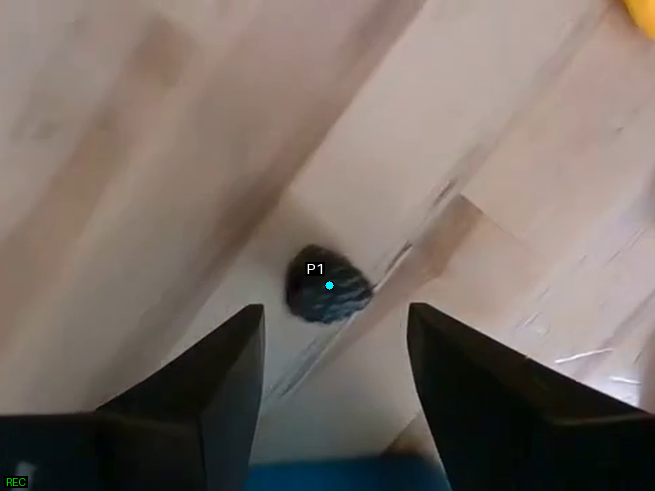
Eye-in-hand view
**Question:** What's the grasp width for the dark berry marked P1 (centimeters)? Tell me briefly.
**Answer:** 2.5 centimetres

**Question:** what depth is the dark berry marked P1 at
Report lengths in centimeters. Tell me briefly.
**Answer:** Estimated at 12.5 centimetres.

